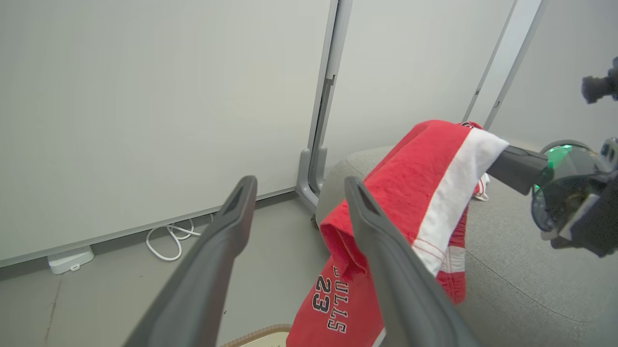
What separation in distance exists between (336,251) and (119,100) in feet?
1.851

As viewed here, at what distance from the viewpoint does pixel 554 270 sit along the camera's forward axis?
323 millimetres

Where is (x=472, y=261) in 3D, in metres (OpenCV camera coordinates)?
(0.252, 0.148, 0.354)

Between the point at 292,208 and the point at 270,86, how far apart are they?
46.4 centimetres

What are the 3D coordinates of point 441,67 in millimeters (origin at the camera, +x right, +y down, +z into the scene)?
(604, -453, 1056)

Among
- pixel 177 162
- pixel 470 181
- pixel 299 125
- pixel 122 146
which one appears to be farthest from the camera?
pixel 299 125

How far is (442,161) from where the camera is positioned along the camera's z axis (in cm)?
16.3

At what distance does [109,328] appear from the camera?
47.9cm

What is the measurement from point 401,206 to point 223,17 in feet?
1.893

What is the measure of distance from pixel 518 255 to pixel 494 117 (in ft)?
4.378

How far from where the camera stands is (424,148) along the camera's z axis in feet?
0.566

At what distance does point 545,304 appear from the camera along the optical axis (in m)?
0.293

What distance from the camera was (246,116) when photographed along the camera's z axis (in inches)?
26.27

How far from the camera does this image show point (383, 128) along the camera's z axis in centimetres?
104.9

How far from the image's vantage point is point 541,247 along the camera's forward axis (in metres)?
0.357

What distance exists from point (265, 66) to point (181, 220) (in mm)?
562

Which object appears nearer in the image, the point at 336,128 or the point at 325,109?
the point at 325,109

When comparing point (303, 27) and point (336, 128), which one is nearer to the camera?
point (303, 27)

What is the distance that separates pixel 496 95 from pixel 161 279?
5.736 ft

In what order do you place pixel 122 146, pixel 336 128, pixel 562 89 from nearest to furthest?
pixel 122 146 → pixel 336 128 → pixel 562 89

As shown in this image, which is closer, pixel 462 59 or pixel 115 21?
pixel 115 21

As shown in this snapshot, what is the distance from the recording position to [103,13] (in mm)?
410

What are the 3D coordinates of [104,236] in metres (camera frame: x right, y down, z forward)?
(-0.537, 0.186, 0.599)
